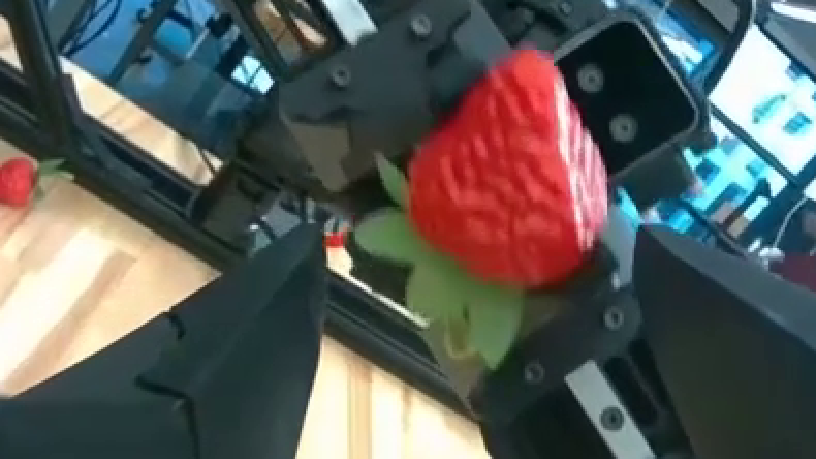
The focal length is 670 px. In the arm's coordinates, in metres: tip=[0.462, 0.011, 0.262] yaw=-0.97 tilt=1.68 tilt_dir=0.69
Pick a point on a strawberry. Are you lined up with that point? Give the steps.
Strawberry: pixel (505, 172)
Spot straight below the gripper: (479, 272)
Gap right in the image ≈ -0.010 m (measured in the arm's xy plane; from this camera angle, the point appears right of the landing spot)
Gap up in the image ≈ -0.008 m (measured in the arm's xy plane; from this camera angle, the point appears above the landing spot)
Image right, in the arm's axes = (cos(yaw), sin(yaw)) = (cos(-0.97), sin(-0.97)) = (0.565, -0.825)
Image up, in the arm's axes = (-sin(yaw), cos(yaw)) = (0.825, 0.565)
Move = gap right * image right + gap up * image up = -0.010 * (0.565, -0.825) + (-0.008) * (0.825, 0.565) = (-0.012, 0.004) m
Target = tip + move = (0.462, 0.011) + (-0.012, 0.004) = (0.450, 0.015) m
Distance to move = sqrt((-0.012)^2 + 0.004^2) = 0.013 m
Lined up (within 0.02 m)? 0.013 < 0.02, so yes
